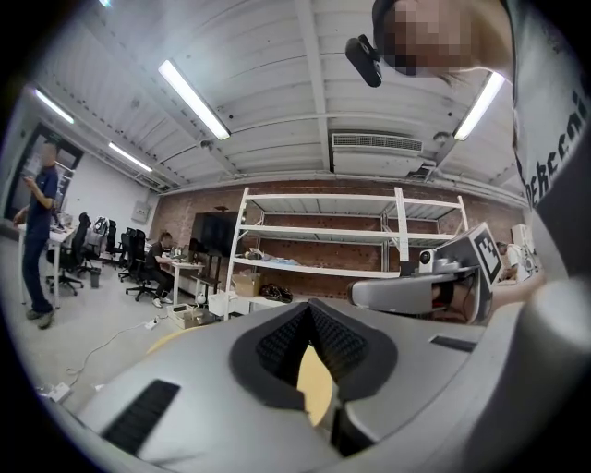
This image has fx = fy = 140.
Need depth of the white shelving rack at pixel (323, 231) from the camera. 56.9 in
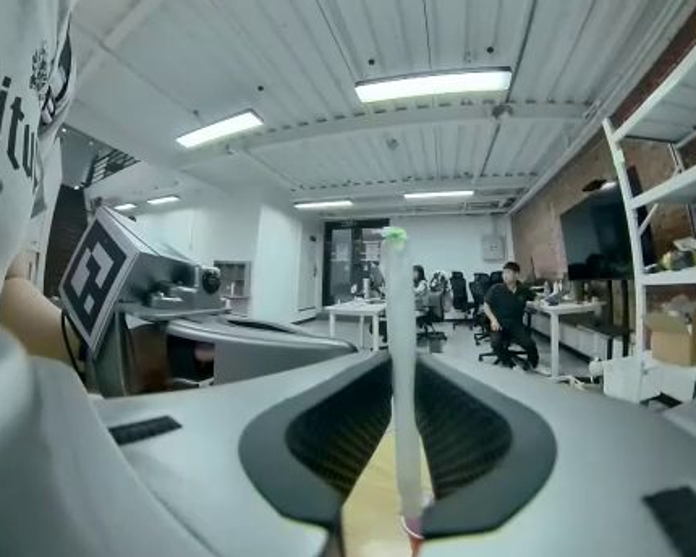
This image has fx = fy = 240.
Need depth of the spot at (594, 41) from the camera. 25.9 in
